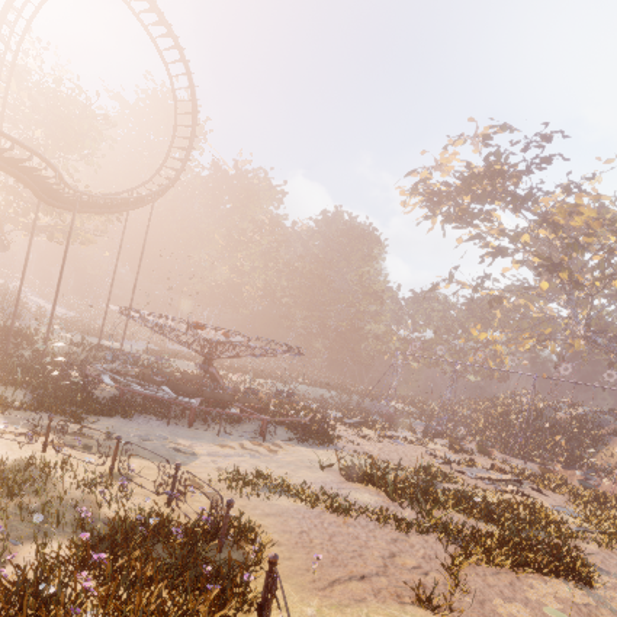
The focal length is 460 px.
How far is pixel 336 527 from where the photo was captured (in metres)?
10.5

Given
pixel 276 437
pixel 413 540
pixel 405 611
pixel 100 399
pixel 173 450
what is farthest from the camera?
pixel 276 437

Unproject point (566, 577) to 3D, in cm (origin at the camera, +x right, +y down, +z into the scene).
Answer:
(585, 617, 1039)

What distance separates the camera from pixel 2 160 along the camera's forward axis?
19.5 m

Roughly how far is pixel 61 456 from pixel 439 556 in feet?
30.3

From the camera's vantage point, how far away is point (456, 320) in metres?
74.4

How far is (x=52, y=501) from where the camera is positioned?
847 centimetres

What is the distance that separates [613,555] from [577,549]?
241 cm

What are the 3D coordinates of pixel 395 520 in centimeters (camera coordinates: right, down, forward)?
(222, 553, 1165)

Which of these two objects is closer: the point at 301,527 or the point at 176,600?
the point at 176,600

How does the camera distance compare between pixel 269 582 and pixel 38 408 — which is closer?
pixel 269 582

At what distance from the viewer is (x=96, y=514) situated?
8213 mm

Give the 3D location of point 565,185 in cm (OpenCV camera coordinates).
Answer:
(2543, -1187, 4990)

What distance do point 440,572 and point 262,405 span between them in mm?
15460

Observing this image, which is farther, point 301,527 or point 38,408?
point 38,408

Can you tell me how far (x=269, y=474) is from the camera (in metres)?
13.8

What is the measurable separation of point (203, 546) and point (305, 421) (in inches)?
564

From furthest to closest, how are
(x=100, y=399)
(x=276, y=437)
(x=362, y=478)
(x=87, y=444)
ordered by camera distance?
(x=276, y=437)
(x=100, y=399)
(x=362, y=478)
(x=87, y=444)

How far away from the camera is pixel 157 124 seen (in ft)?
262

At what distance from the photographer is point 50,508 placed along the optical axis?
25.6 feet

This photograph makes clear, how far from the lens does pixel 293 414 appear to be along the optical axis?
22.3m

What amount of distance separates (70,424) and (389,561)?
10651 mm

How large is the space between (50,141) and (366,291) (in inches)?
1940
